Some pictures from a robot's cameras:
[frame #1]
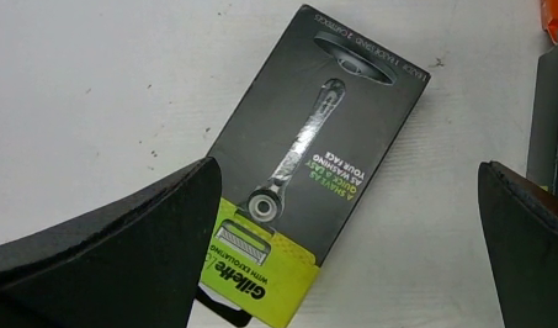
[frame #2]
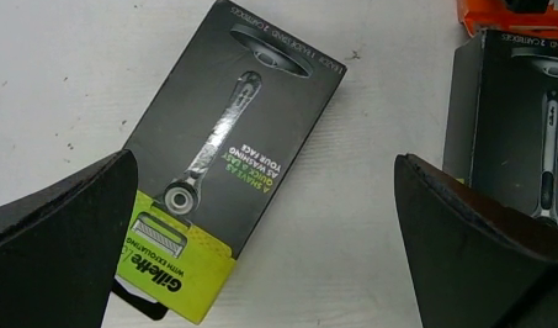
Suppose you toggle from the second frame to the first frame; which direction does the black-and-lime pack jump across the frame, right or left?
Right
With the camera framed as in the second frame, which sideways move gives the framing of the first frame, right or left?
Left
